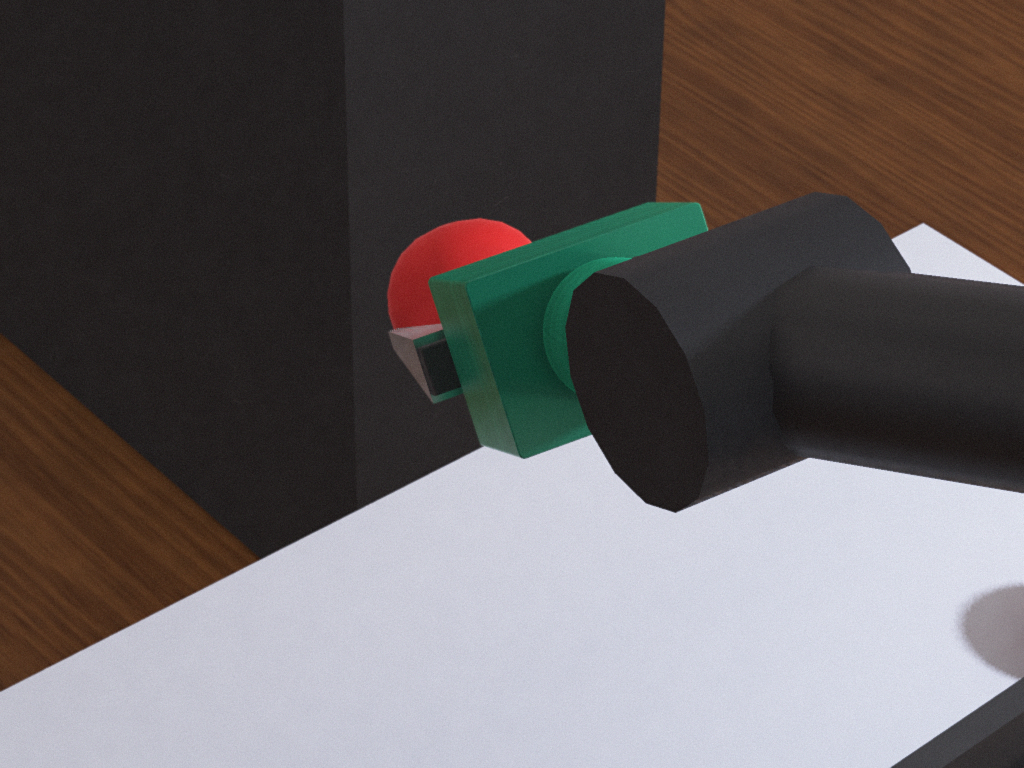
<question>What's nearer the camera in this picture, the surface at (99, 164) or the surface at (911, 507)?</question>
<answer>The surface at (911, 507)</answer>
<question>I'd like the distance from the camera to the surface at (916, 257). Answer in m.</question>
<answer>Around 1.49m</answer>
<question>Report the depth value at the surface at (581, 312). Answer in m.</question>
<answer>Around 0.80m</answer>
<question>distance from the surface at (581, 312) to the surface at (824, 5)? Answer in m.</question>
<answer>Around 2.49m</answer>
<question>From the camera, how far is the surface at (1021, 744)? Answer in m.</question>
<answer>Around 1.14m</answer>
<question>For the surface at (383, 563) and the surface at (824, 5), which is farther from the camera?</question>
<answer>The surface at (824, 5)</answer>
